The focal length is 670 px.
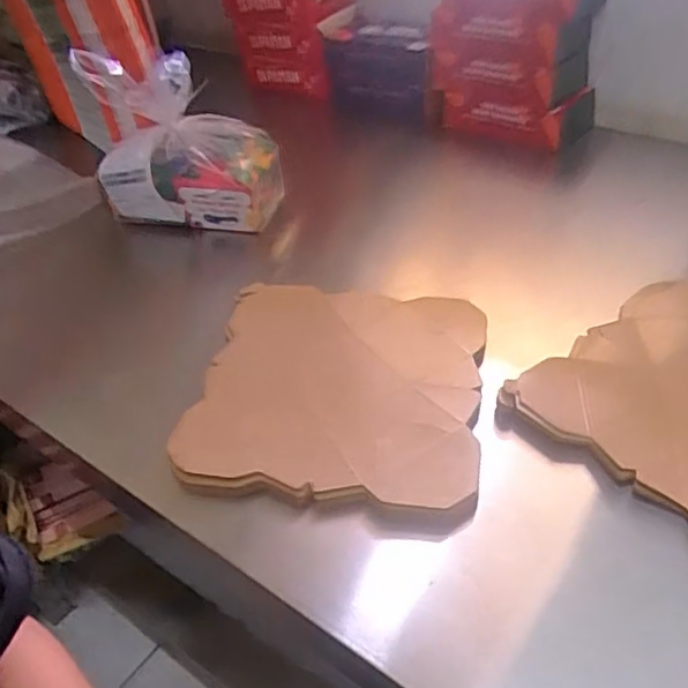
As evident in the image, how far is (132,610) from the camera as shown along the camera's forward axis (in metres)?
1.154

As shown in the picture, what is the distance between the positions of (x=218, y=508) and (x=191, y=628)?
2.264 ft

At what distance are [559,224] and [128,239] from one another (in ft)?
2.136

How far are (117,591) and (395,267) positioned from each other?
0.762 meters

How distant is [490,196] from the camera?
1059 millimetres

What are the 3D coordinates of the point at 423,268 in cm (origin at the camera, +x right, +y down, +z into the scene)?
(14.7, -14.0, 124.2)

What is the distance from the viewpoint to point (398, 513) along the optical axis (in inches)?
19.09

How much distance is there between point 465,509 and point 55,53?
88.4 cm

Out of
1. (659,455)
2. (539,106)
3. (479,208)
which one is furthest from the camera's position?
(479,208)

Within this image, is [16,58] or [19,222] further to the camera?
[16,58]

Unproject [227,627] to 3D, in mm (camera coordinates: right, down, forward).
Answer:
(-188, 460, 1085)

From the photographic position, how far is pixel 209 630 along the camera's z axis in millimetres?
1085

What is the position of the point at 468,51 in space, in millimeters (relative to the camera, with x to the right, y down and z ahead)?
(159, -375, 857)

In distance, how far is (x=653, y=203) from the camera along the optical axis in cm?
99.1

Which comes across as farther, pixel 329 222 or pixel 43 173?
pixel 329 222

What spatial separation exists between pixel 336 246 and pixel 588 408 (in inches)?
33.75

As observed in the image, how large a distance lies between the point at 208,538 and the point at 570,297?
2.800 ft

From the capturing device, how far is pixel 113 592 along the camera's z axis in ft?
3.837

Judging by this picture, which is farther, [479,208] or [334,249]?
[334,249]

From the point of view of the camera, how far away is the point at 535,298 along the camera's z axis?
119.2cm

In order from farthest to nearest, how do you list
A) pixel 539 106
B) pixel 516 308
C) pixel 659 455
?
pixel 516 308 > pixel 539 106 > pixel 659 455

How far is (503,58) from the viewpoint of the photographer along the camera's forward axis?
33.96 inches

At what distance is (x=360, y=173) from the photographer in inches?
45.80
